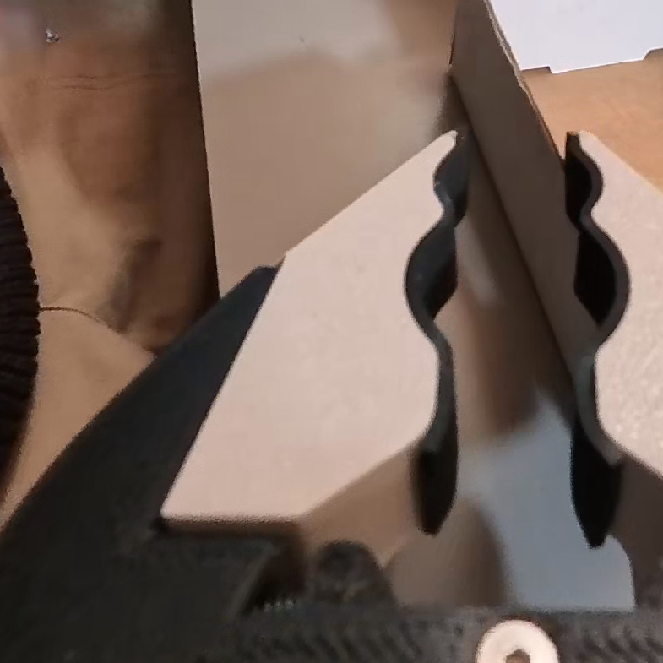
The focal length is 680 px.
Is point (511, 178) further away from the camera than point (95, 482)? Yep
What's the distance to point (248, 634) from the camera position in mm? 61
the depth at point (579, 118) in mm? 202
